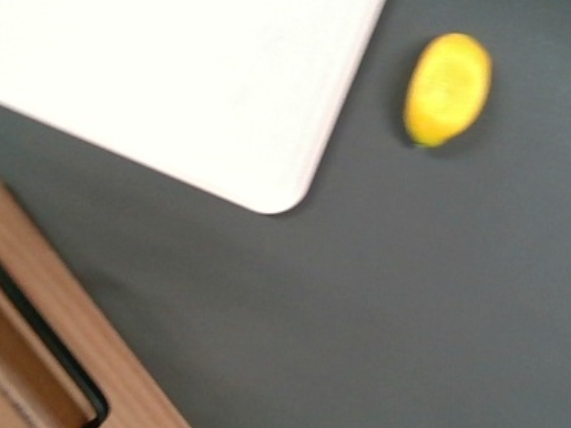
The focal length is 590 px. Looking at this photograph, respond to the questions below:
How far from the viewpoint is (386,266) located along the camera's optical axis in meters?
0.514

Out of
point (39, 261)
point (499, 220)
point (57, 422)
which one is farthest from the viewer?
point (39, 261)

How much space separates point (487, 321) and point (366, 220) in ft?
0.460

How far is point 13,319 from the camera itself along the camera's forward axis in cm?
45.2

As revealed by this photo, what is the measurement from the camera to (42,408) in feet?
1.377

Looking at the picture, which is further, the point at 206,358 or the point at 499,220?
the point at 206,358

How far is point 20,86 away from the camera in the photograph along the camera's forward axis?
1.733 ft

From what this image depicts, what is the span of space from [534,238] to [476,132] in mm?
103

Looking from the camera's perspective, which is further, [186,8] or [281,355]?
[281,355]

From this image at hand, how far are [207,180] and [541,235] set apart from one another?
0.287 m

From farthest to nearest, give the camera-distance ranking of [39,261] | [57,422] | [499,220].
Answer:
1. [39,261]
2. [499,220]
3. [57,422]

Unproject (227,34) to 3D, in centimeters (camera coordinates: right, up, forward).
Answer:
(-4.6, 14.5, 49.4)

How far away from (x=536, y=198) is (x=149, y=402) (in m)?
0.388

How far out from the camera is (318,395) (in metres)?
0.547

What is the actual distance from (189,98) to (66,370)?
0.239 m

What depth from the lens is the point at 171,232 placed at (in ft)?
1.761

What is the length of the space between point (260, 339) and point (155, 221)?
144 mm

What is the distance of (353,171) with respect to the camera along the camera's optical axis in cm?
50.2

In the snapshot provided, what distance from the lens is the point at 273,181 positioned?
0.511 metres

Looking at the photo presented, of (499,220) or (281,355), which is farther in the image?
(281,355)

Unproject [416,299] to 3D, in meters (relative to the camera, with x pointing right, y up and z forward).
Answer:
(0.116, -0.076, 0.515)

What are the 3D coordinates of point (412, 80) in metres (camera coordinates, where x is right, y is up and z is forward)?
(0.102, 0.107, 0.482)

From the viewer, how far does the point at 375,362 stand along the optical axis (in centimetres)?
53.2
